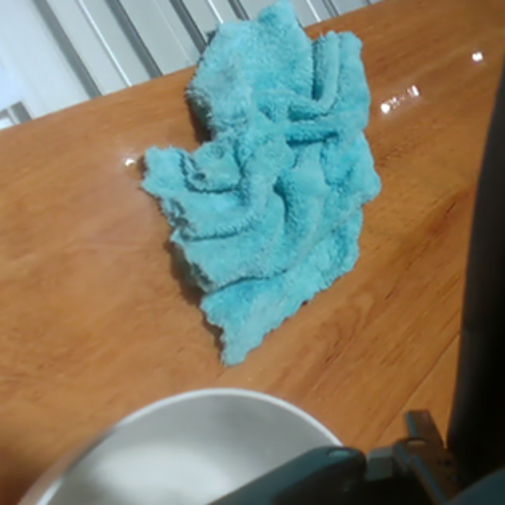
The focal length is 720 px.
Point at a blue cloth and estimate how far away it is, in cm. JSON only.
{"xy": [265, 193], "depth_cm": 42.1}
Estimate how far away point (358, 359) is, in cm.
47.1
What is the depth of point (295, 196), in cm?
43.8
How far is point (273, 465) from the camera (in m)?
0.352
